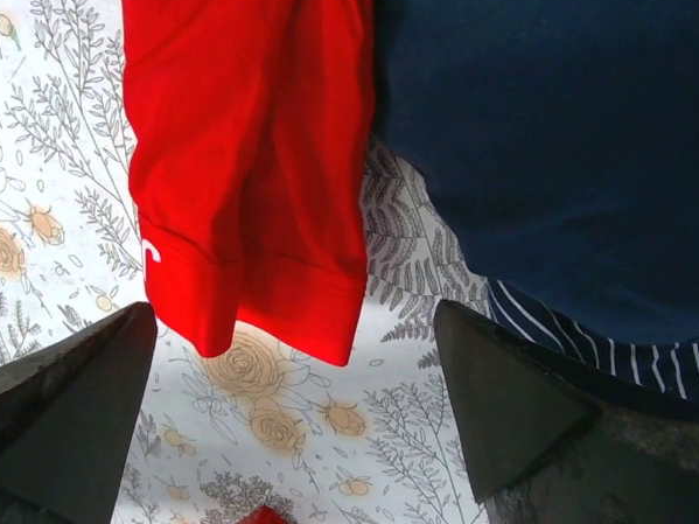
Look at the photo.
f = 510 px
> State the distance between the gripper fingertips and the red cloth seen at 249,36. Use inches. Reply in plain English.
The red cloth seen at 249,36 sits 3.1 inches from the gripper's fingertips.
